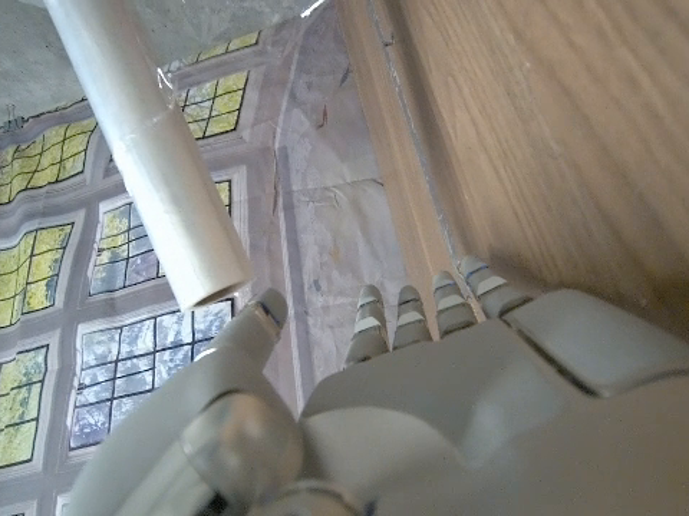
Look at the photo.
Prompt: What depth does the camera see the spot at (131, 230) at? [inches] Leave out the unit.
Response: 24.9

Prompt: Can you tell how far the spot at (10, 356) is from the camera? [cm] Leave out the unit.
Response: 62.2

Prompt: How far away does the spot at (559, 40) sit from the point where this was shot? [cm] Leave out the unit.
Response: 11.0

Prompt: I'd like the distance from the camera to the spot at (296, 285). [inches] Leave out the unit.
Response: 21.4

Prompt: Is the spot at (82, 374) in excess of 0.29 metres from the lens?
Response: Yes.

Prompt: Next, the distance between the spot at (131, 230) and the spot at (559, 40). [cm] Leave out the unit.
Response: 70.7

